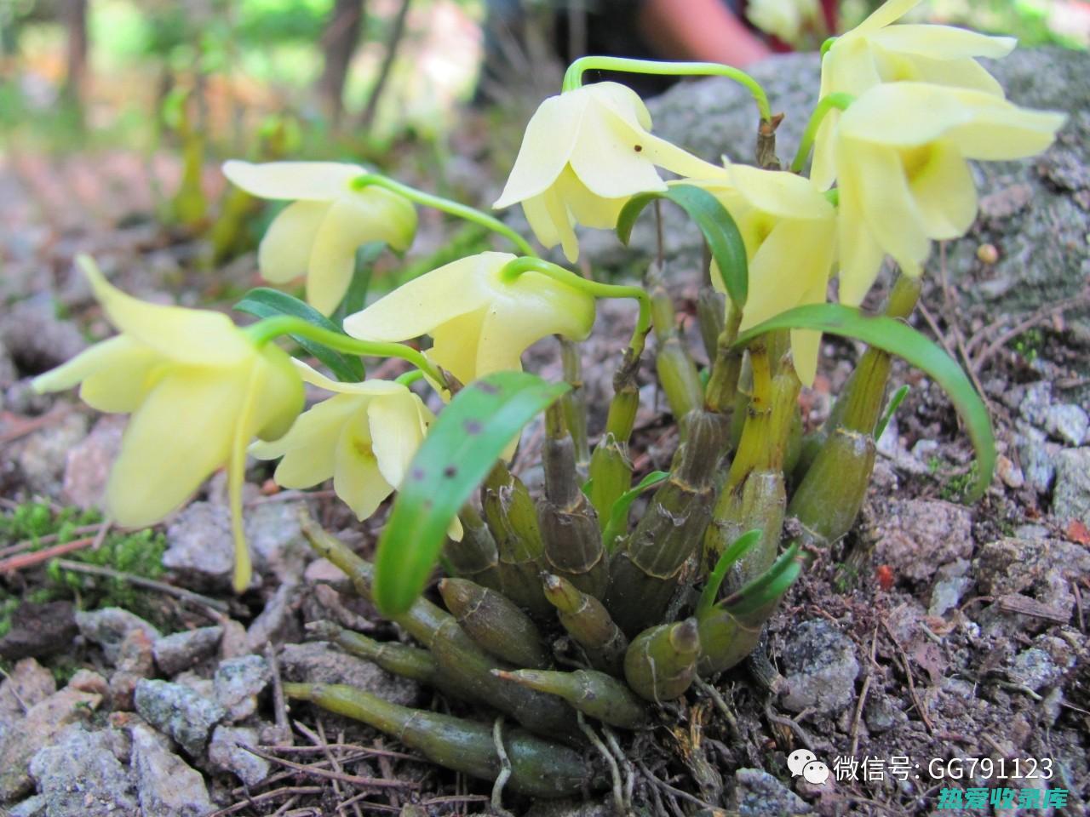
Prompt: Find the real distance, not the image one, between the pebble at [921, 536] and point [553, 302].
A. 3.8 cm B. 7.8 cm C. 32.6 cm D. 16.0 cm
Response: B.

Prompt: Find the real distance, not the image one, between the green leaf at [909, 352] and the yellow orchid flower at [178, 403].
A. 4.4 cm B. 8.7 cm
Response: B.

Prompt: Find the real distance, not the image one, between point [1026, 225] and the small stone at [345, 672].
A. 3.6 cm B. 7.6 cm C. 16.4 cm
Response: C.

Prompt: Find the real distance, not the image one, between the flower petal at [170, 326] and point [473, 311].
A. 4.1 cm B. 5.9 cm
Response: A.

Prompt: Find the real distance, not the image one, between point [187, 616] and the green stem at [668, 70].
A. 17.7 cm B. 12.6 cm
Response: B.

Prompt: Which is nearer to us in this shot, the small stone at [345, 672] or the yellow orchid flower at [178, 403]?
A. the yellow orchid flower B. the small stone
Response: A.

